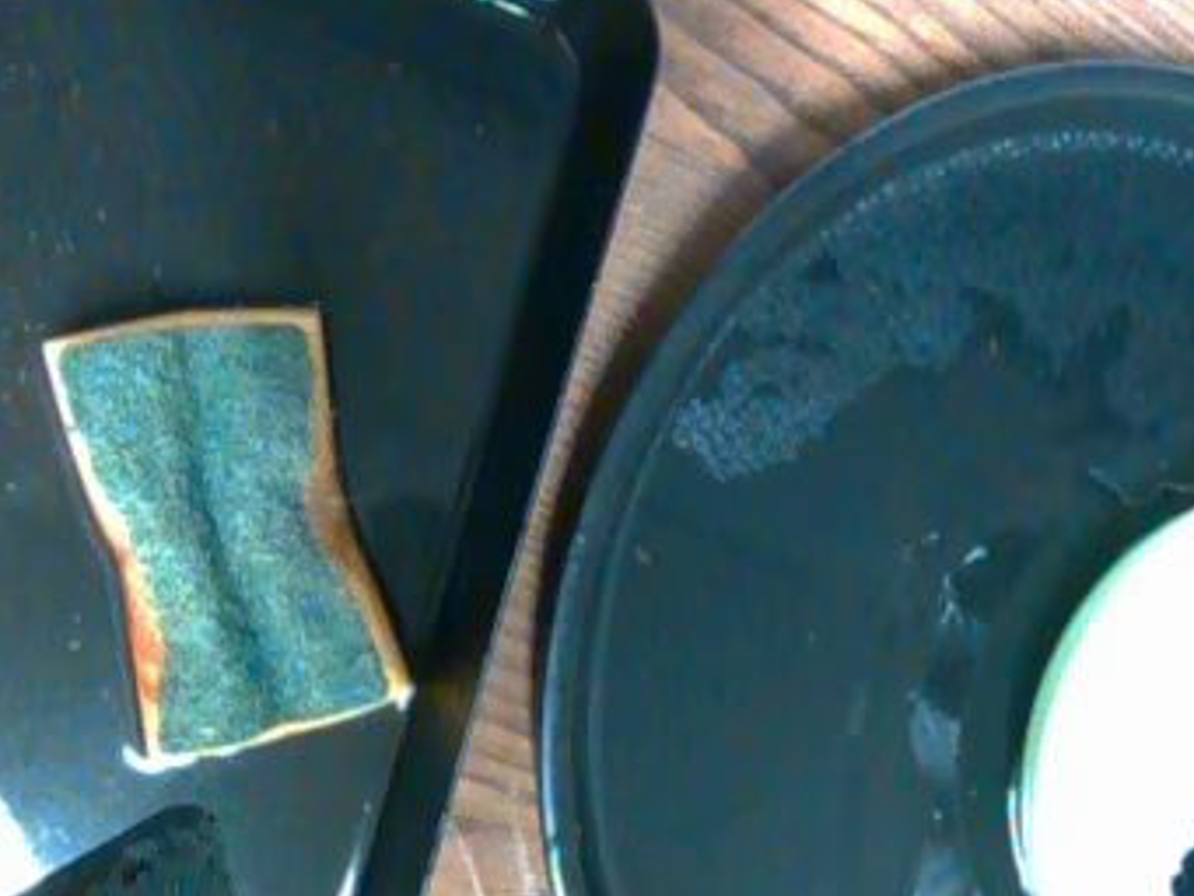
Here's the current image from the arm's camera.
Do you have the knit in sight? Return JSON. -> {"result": false}
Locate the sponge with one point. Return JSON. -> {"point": [225, 533]}
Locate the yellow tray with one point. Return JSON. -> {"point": null}
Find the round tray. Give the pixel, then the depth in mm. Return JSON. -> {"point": [978, 299], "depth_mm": 327}
